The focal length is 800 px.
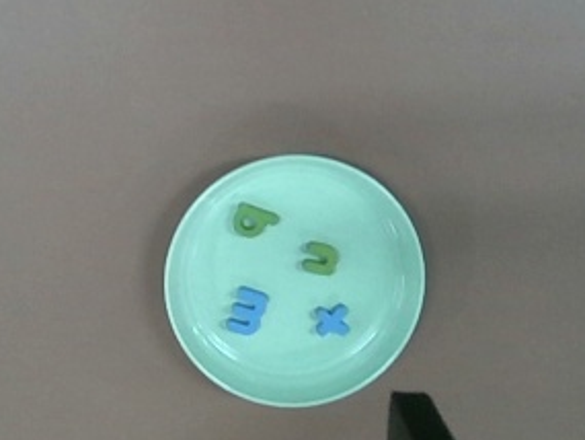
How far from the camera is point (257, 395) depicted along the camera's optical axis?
0.64m

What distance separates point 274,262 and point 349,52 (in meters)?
0.17

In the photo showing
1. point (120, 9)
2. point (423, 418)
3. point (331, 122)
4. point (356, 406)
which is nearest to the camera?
point (423, 418)

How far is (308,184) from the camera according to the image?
0.63 metres

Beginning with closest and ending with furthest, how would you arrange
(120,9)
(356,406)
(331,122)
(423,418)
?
(423,418) → (120,9) → (331,122) → (356,406)

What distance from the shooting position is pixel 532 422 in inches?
27.71

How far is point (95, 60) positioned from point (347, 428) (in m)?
0.36

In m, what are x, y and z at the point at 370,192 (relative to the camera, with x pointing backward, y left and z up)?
(-0.622, -0.059, 0.022)

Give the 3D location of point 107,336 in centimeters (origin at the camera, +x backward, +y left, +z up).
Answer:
(-64.0, 14.9, -9.3)

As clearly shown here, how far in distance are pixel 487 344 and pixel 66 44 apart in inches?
16.33

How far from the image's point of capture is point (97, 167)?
609mm

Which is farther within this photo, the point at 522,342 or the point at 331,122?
the point at 522,342

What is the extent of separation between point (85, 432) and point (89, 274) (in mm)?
134

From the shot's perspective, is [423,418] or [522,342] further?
[522,342]

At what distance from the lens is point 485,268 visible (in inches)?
26.30

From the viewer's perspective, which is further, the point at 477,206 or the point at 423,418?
the point at 477,206

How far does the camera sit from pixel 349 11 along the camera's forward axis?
0.61m

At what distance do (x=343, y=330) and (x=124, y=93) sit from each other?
0.25 meters

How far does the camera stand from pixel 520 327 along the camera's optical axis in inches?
26.91

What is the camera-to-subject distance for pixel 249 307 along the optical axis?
0.64 m

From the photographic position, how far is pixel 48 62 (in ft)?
1.92

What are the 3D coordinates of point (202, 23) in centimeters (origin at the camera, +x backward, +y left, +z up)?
(-59.4, 6.9, 15.0)

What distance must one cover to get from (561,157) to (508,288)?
11.4cm
